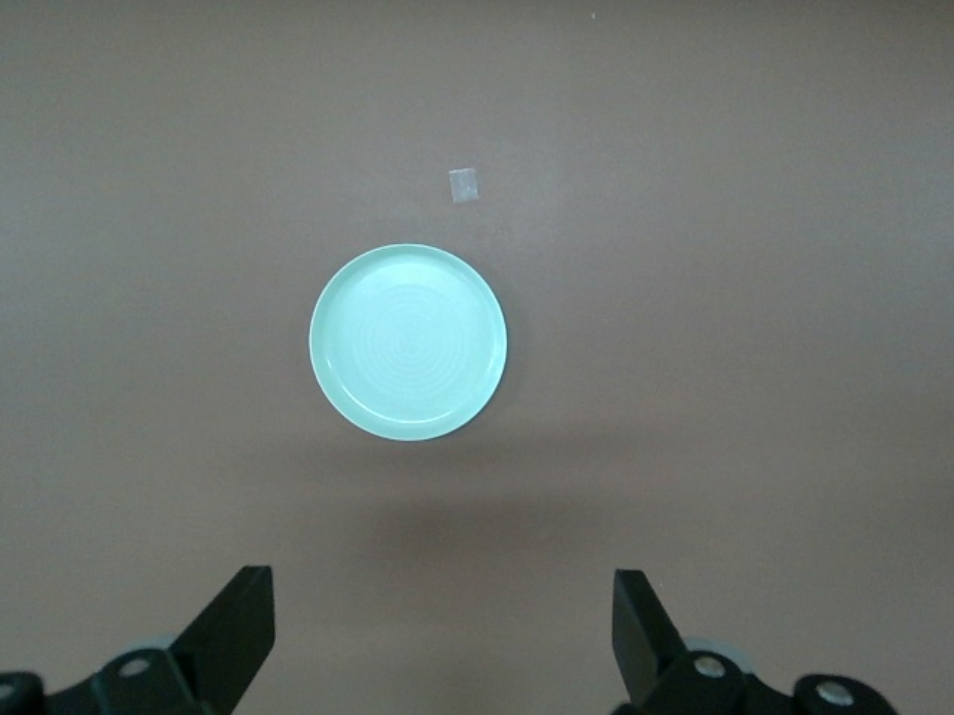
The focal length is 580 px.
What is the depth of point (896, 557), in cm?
57.7
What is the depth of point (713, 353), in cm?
55.6
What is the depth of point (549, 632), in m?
0.58
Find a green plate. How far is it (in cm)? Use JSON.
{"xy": [409, 328], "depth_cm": 55.0}
